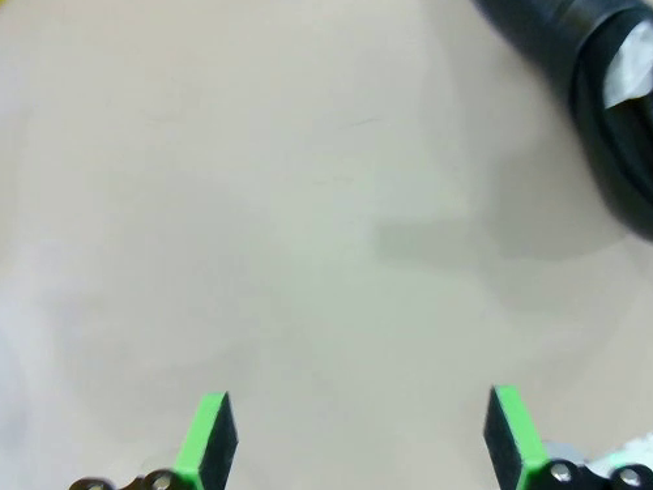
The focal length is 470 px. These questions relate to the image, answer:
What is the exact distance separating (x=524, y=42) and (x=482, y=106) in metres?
0.055

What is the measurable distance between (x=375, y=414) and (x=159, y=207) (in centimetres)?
22.8

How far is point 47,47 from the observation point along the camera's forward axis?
1.154ft

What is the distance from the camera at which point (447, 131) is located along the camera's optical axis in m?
0.291

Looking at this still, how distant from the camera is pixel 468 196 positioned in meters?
0.296

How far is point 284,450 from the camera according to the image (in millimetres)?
367

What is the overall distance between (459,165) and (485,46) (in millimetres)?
81

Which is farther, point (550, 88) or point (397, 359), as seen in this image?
point (397, 359)

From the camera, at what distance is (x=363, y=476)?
0.356 m

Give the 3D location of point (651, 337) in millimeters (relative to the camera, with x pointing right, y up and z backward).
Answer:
(234, -65, -281)

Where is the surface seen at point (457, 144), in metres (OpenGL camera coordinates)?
(0.083, 0.065, -0.291)

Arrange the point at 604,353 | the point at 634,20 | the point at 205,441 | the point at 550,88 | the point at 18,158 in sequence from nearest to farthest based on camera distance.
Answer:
the point at 205,441 → the point at 634,20 → the point at 550,88 → the point at 604,353 → the point at 18,158

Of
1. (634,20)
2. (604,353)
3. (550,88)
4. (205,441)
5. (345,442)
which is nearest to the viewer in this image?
(205,441)

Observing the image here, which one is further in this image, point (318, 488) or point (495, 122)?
point (318, 488)

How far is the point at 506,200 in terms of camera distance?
291 mm

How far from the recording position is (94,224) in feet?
1.210

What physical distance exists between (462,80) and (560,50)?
87 millimetres

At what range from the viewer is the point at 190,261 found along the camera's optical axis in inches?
13.88

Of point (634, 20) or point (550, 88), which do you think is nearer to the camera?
point (634, 20)

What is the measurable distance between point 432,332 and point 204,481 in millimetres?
244

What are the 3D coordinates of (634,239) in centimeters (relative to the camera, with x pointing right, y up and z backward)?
(20.7, 0.5, -27.4)

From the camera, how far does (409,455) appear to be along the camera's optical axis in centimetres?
34.3

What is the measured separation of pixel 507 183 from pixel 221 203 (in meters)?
0.198
